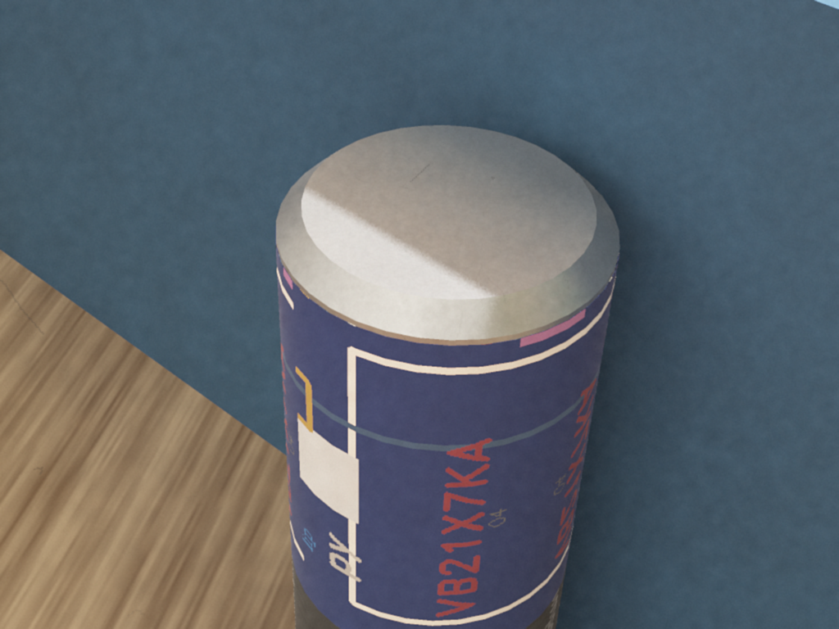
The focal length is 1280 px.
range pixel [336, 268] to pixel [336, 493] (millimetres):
43
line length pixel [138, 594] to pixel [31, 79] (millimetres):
135
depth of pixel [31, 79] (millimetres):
330
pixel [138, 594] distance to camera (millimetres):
300
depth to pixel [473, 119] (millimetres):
227
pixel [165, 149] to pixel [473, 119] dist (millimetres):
103
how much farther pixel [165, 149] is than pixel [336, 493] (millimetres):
96
